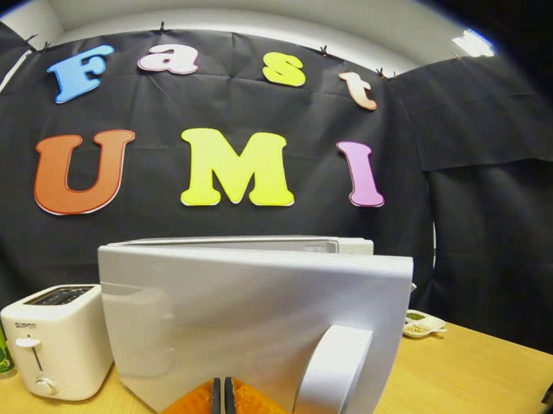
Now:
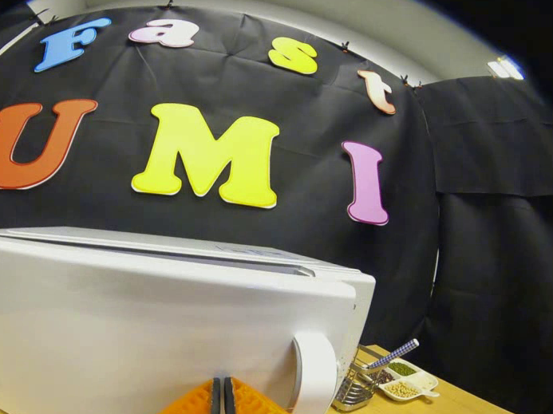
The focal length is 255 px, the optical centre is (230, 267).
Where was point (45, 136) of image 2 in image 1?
[94, 165]
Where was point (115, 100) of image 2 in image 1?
[147, 129]
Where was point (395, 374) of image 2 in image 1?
[409, 320]
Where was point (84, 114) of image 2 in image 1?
[125, 144]
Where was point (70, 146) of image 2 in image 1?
[121, 173]
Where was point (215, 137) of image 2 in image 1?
[238, 154]
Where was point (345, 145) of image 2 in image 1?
[339, 145]
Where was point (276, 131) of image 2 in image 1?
[283, 142]
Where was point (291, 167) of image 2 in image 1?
[300, 170]
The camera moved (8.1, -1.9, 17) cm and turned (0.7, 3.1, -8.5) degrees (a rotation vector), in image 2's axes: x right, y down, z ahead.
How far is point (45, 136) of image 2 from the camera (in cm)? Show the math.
Match in image 1: (94, 165)
Lens distortion: too large to triangulate
Depth by eye ~ 43.0 cm
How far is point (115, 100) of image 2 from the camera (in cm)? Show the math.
Match in image 1: (147, 129)
Lens distortion: too large to triangulate
Depth by eye ~ 47.5 cm
